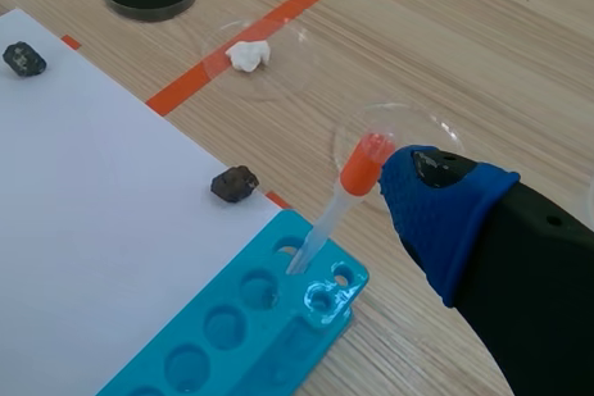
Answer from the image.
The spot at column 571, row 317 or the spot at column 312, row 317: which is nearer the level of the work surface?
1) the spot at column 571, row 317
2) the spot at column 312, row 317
2
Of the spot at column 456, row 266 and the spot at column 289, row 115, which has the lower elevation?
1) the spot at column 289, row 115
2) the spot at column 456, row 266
1
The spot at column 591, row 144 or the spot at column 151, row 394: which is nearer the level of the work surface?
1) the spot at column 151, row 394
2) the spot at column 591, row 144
2
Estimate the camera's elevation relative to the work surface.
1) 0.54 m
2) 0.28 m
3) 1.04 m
2
